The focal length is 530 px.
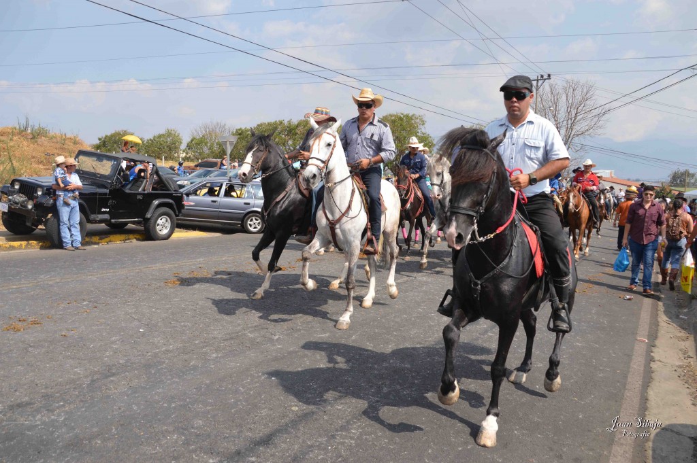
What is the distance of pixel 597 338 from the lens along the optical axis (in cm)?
748

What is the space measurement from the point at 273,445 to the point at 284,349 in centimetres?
218

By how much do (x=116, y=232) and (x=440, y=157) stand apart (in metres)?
13.8

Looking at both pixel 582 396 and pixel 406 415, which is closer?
pixel 406 415

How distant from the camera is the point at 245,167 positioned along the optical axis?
25.9 feet

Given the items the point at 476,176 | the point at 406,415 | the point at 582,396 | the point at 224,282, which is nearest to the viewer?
the point at 476,176

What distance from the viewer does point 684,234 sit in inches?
497

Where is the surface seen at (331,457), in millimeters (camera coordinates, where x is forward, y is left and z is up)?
(3713, 121, -1586)

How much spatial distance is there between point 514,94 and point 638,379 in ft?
11.8

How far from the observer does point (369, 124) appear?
25.4 feet

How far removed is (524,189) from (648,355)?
3.69 meters

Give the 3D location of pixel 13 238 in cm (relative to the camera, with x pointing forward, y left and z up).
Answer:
(1358, 856, -17)

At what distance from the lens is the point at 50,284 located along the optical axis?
836cm

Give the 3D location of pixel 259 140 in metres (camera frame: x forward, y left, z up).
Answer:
(8.27, 1.39, 1.42)

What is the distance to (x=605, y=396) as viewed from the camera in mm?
5289

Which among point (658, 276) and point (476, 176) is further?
point (658, 276)

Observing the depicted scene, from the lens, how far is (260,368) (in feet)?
17.4

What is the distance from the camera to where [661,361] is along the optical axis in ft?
22.2

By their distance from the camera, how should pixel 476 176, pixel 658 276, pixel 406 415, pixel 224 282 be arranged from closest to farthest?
pixel 476 176 → pixel 406 415 → pixel 224 282 → pixel 658 276

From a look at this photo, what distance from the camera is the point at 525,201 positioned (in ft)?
16.0

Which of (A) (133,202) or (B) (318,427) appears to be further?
(A) (133,202)

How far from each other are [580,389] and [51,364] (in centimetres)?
527

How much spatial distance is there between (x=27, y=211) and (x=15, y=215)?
94cm
